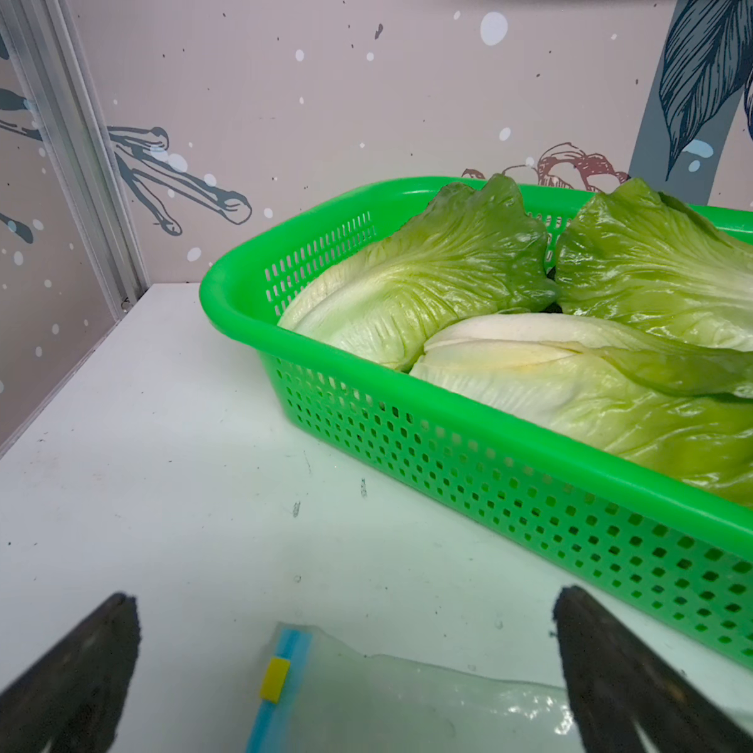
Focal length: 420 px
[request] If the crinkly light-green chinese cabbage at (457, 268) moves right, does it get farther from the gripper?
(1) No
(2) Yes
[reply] 2
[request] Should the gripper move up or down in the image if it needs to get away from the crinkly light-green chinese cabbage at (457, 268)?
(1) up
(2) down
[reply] 2
